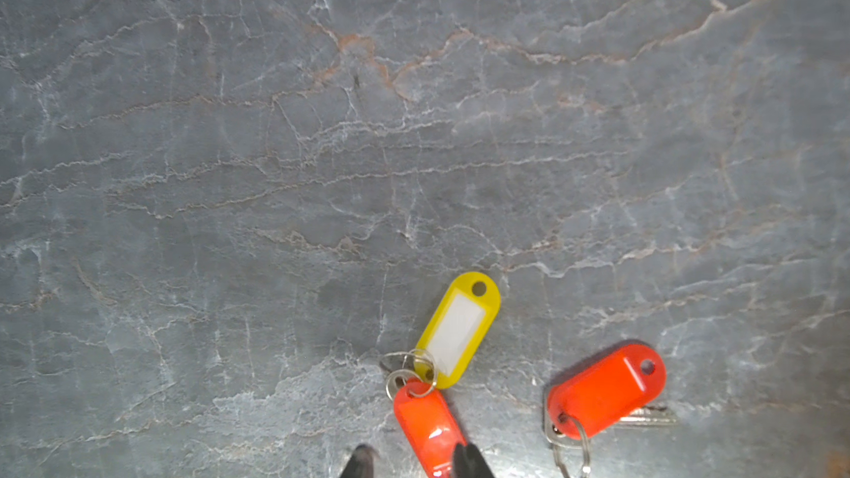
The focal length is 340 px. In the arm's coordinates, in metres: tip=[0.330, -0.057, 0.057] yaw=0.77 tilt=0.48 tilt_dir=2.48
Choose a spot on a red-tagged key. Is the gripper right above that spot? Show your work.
Red-tagged key: at (621, 382)
Where the gripper would land: (422, 398)
Error right in the image ≈ 0.081 m
Error up in the image ≈ 0.005 m
Image right, in the arm's axes = (cos(yaw), sin(yaw)) = (cos(0.77), sin(0.77)) = (0.718, 0.696)
Image up, in the arm's axes = (-sin(yaw), cos(yaw)) = (-0.696, 0.718)
Move = error right · image right + error up · image up = 0.081 · (0.718, 0.696) + 0.005 · (-0.696, 0.718) = (0.055, 0.060) m
Goal = tip + move = (0.330, -0.057) + (0.055, 0.060) = (0.385, 0.003) m
Distance to move = √(0.055² + 0.060²) = 0.081 m
Lined up (within 0.02 m)? 0.081 ≥ 0.02, so no
